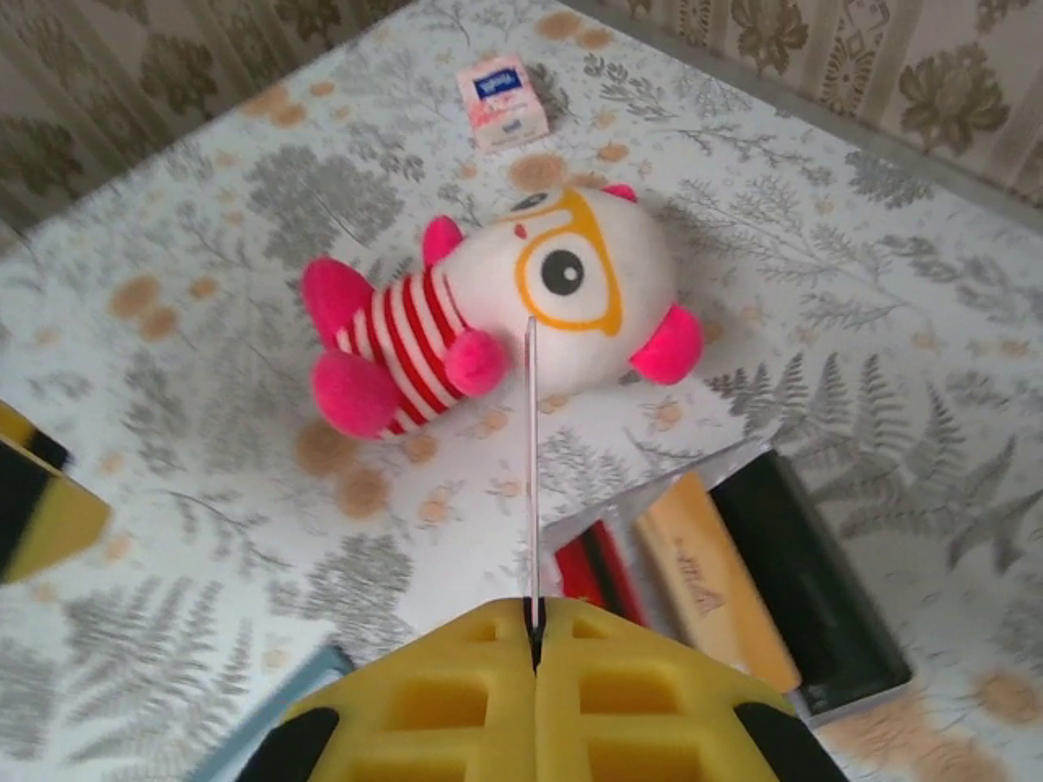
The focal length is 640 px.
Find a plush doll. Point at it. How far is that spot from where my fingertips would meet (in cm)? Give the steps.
Where the fingertips would meet: at (534, 632), depth ≈ 9.3 cm
Plush doll: at (577, 259), depth ≈ 29.5 cm
Forward = object depth − fingertip depth = 29.5 − 9.3 = 20.2 cm
Right of the fingertips ≈ 2.3 cm
Down from the fingertips ≈ -9.6 cm
Distance = √(forward² + right² + down²) = √(20.2² + 2.3² + (-9.6)²) = 22.5 cm
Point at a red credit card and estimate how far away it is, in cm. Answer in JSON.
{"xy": [592, 569], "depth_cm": 26.5}
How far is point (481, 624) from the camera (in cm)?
8.2
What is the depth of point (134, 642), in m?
0.324
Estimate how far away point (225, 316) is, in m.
0.431
